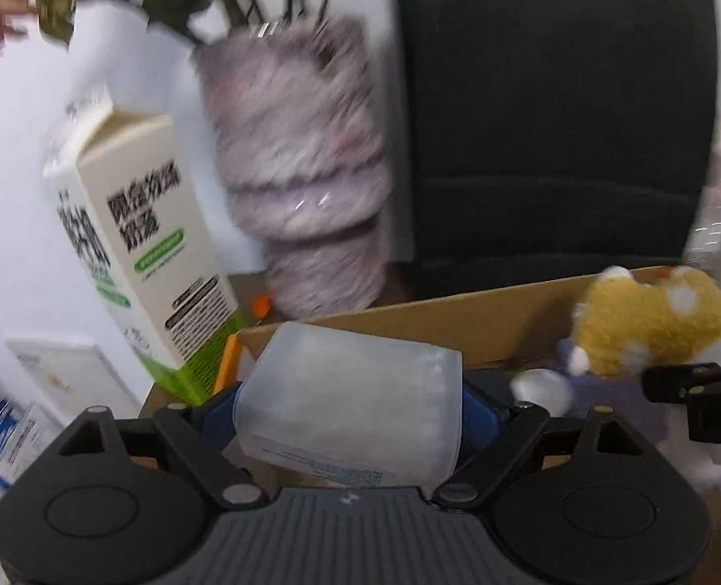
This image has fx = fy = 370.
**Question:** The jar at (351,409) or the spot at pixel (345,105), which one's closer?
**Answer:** jar at (351,409)

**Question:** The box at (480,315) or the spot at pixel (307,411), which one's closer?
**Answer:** spot at pixel (307,411)

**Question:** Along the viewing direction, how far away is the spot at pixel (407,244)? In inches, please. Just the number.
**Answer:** 14.7

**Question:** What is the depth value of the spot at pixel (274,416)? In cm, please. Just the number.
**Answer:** 12.0

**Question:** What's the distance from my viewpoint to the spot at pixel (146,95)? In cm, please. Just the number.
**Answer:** 29.5

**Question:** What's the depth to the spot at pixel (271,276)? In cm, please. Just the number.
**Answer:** 31.2

